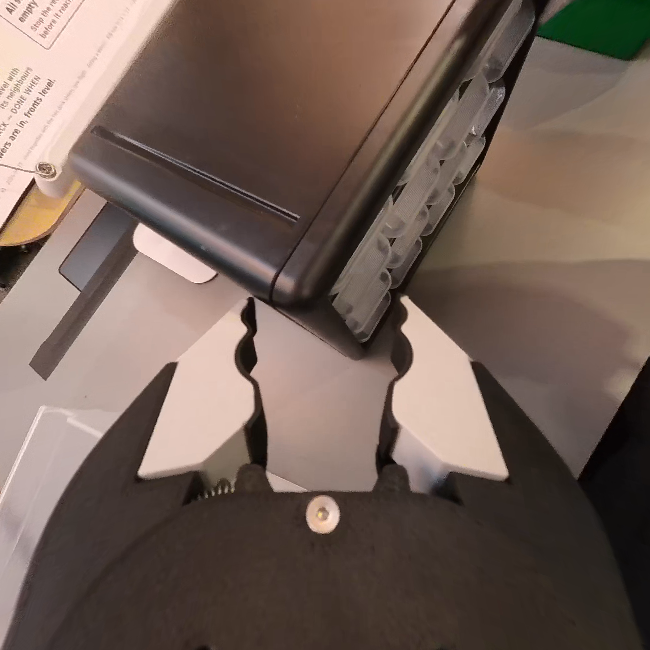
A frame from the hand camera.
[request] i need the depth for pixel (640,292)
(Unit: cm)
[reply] About 25.2 cm
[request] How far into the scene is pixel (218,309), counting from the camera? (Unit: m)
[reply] About 0.354 m
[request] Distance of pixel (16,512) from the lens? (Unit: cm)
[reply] About 25.3 cm
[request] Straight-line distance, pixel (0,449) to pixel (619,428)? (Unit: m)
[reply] About 0.732 m
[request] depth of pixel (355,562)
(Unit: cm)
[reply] About 4.3 cm
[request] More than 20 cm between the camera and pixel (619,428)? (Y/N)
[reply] Y
